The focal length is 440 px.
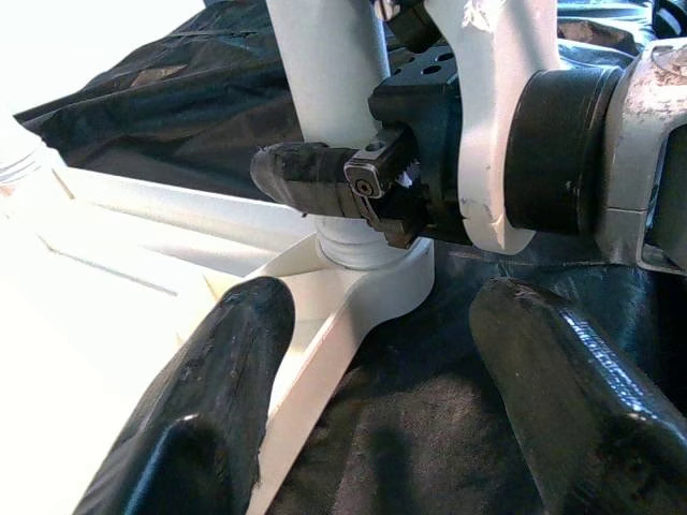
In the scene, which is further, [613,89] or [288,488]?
[288,488]

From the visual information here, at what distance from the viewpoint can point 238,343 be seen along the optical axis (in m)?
0.07

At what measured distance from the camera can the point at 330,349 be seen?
0.17 metres

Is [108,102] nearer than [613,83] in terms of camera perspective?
No

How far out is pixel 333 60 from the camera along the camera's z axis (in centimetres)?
14.7

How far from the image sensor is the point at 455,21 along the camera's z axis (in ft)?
0.32

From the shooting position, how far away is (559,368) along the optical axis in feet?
0.22

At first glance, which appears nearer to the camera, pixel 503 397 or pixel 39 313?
pixel 503 397

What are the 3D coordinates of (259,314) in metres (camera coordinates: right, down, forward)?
(-0.016, 0.011, 0.081)

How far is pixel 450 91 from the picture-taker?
0.378 feet

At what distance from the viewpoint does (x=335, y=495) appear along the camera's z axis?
162 mm

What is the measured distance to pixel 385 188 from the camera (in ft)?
0.41

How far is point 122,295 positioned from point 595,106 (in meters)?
0.25

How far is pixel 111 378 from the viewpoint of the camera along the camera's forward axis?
211mm

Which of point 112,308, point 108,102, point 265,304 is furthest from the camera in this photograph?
point 108,102

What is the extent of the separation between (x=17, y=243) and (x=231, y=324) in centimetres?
31.1

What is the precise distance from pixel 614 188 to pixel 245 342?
89mm

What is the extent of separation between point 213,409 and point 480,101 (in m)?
0.09

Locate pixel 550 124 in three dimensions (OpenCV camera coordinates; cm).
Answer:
(4.9, -3.2, 10.5)

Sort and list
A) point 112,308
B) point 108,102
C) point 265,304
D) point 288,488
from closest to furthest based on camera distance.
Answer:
point 265,304 → point 288,488 → point 112,308 → point 108,102

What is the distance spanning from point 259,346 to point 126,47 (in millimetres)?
737

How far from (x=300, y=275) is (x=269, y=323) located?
0.12 m

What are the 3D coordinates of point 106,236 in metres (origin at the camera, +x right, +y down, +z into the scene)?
(-0.153, -0.013, 0.282)
